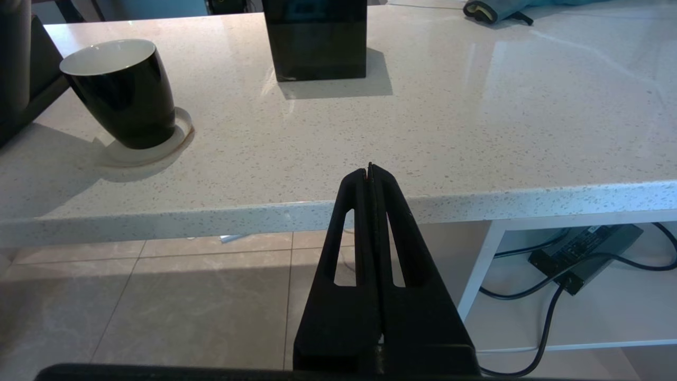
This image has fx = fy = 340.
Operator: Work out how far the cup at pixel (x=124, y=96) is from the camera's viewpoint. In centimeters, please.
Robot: 32.7 cm
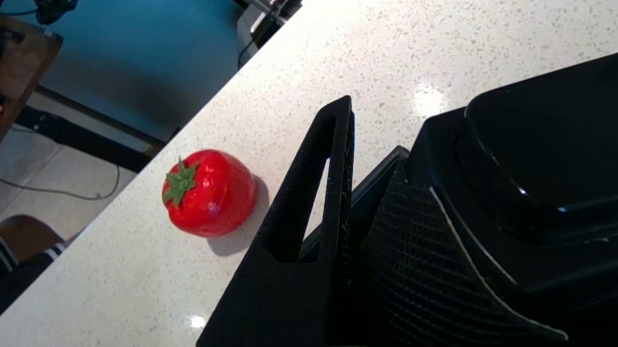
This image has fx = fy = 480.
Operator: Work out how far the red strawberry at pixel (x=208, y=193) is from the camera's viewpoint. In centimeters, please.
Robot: 40.4 cm
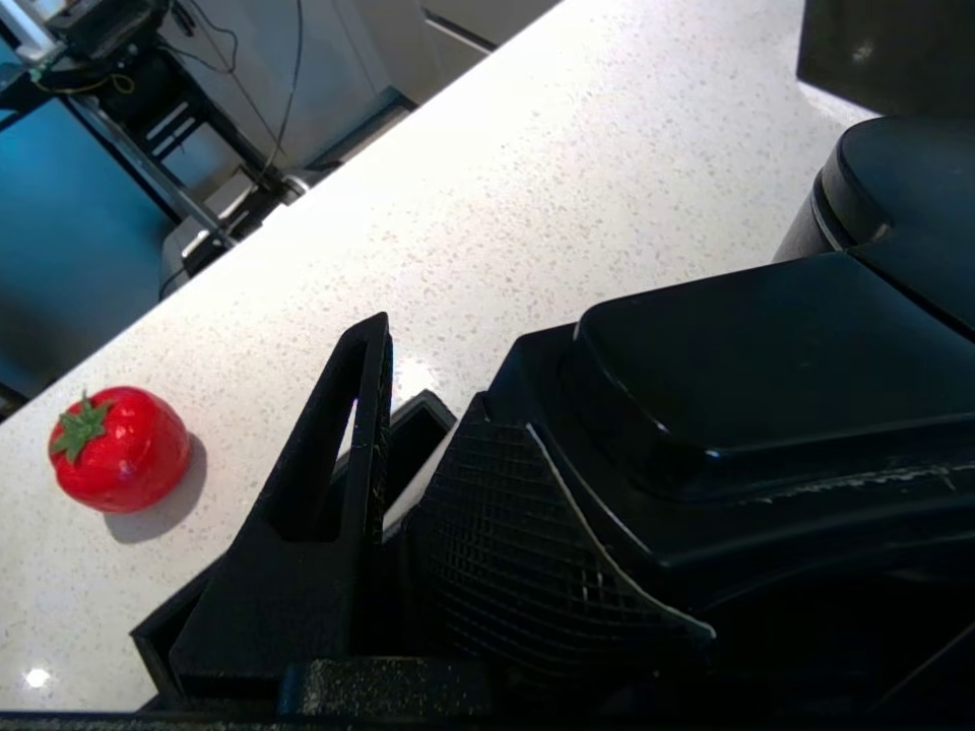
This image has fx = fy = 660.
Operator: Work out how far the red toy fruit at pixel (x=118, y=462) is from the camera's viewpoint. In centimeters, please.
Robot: 38.2 cm
